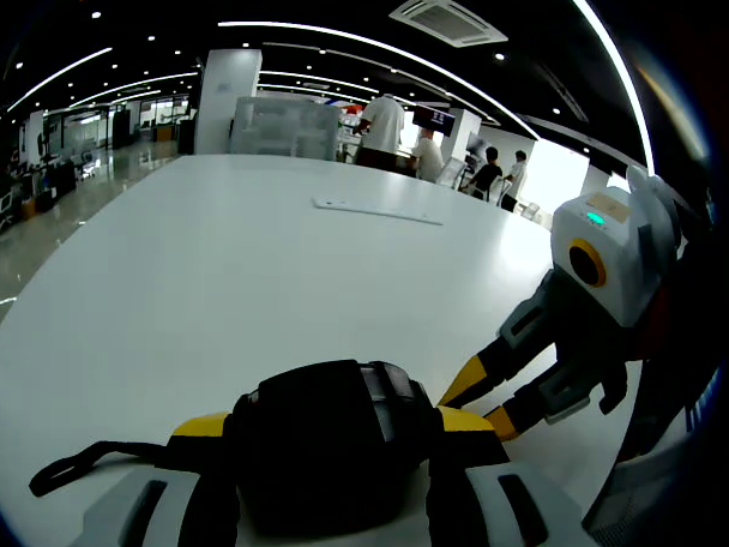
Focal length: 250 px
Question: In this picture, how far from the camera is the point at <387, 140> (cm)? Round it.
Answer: 263 cm.

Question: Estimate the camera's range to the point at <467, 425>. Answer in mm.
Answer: 82 mm.

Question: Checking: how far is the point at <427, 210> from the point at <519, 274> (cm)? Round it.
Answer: 28 cm.

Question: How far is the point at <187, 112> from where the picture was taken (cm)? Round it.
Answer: 341 cm.

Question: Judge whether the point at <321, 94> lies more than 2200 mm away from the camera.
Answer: Yes.

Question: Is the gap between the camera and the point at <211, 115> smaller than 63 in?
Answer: No.

